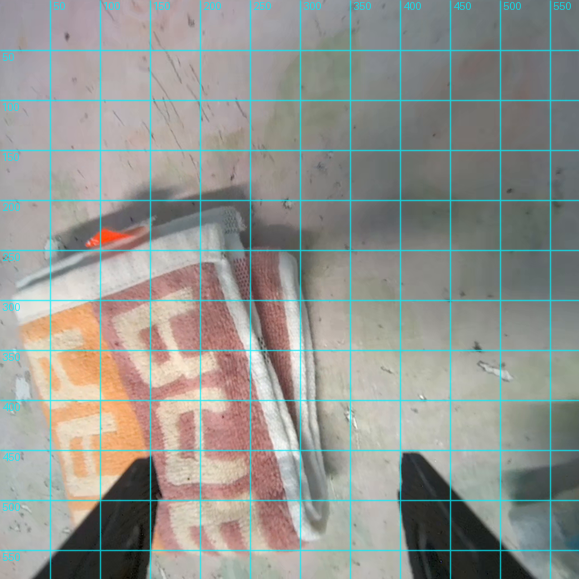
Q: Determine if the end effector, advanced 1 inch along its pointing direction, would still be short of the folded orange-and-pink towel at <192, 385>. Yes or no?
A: Yes
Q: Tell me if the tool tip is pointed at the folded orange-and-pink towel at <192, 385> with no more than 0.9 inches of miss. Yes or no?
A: No
